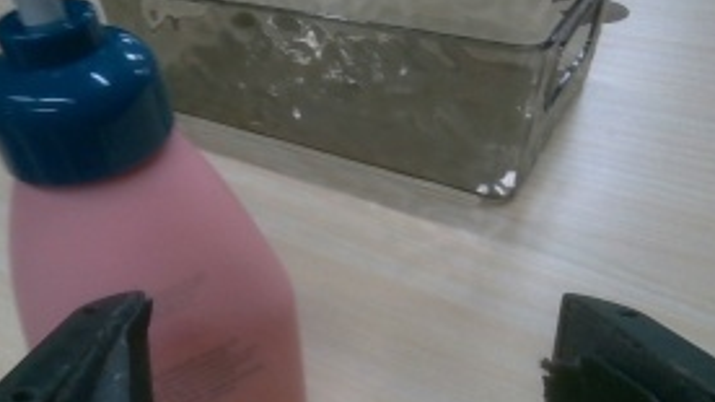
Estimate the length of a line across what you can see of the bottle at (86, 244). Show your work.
Physical size: about 5.2 cm
Edges: (13, 289), (210, 168)
Size in pixels = sqrt((210 - 13)^2 + (289 - 168)^2) = 231 px
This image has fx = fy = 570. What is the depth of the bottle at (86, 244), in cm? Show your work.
Depth = focal length * physical size / size in pixels = 570 * 5.2 / 231 = 12.8 cm
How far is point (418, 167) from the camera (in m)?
0.282
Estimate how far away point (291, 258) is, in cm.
25.8
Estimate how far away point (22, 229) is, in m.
0.123
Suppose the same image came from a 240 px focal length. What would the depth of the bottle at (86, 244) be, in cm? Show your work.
Depth = focal length * physical size / size in pixels = 240 * 5.2 / 231 = 5.4 cm
